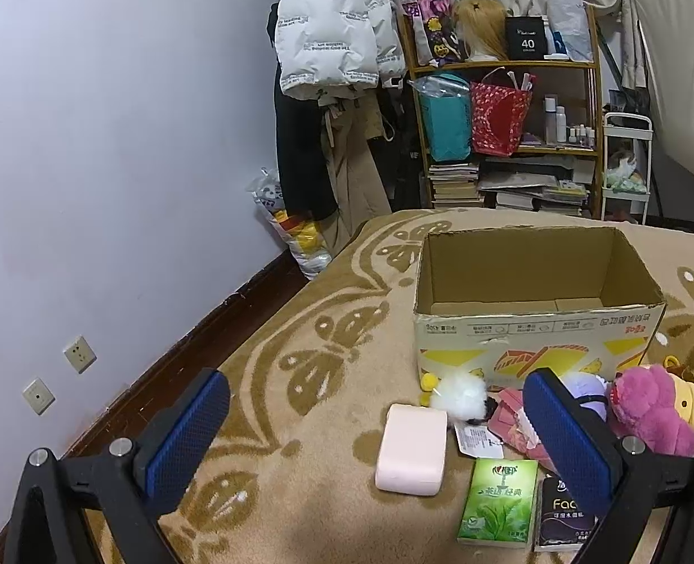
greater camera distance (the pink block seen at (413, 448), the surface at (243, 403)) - the surface at (243, 403)
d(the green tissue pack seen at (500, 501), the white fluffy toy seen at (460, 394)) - 10.2 centimetres
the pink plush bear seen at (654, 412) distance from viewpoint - 18.7 centimetres
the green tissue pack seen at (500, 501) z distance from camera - 20.5 centimetres
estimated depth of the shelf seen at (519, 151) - 106.1 centimetres
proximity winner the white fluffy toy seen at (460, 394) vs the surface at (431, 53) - the white fluffy toy seen at (460, 394)
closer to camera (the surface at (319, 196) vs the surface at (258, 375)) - the surface at (258, 375)
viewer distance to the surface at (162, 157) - 97.0 centimetres
